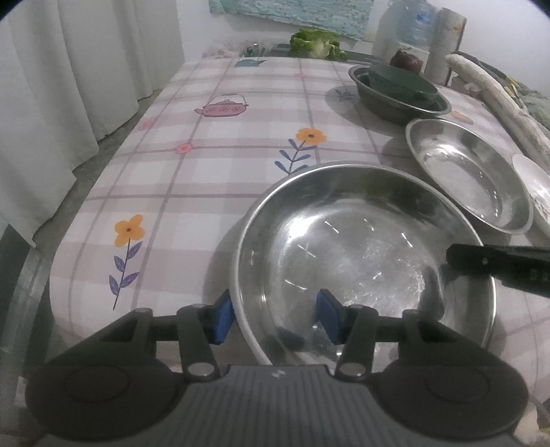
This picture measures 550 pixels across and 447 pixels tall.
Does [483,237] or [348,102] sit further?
[348,102]

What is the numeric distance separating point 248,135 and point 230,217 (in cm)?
12.3

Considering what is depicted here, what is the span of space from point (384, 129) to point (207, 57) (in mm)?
1844

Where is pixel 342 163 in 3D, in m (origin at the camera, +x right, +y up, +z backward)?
(0.052, 0.056, -0.193)

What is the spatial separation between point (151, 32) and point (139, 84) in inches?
14.58

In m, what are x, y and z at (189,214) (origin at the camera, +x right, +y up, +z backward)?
(-0.076, 0.018, -0.214)

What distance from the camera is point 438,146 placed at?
0.931 feet

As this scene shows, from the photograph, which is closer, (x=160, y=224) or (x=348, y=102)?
(x=160, y=224)

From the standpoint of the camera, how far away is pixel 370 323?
3.39 inches

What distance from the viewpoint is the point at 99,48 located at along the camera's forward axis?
0.805 metres

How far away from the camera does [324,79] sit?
401 millimetres

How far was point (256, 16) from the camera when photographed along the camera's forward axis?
4.706 ft

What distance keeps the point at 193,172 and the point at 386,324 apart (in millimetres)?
225

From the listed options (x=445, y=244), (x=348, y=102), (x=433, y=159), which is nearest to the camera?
(x=445, y=244)

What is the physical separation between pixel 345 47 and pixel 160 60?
142.4 centimetres

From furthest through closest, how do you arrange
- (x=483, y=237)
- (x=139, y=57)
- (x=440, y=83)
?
(x=440, y=83)
(x=139, y=57)
(x=483, y=237)

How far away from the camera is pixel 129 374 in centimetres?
5.1

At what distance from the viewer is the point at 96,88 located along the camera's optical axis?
897 millimetres

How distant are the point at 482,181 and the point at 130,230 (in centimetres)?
41.6

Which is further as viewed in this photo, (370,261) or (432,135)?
(432,135)

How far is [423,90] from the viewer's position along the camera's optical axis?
285mm

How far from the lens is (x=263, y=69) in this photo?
1.388 feet

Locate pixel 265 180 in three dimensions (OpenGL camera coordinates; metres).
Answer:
(-0.010, 0.052, -0.241)
